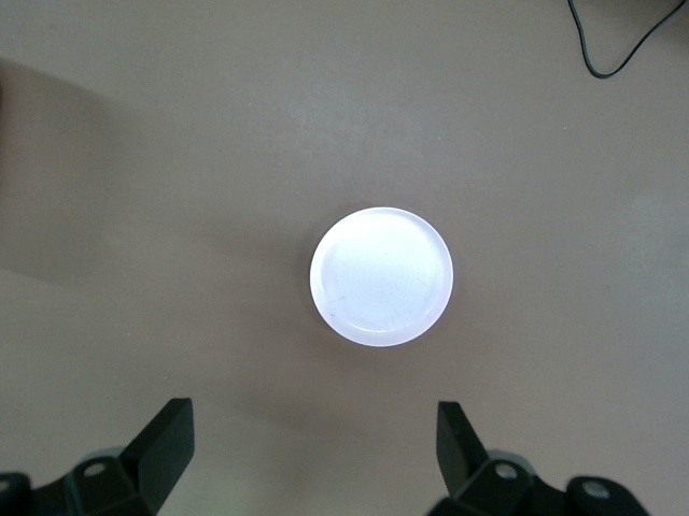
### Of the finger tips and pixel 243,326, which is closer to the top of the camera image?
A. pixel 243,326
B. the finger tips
A

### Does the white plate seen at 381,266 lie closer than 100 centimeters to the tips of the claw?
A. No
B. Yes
B

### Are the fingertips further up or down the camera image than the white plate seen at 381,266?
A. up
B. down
B

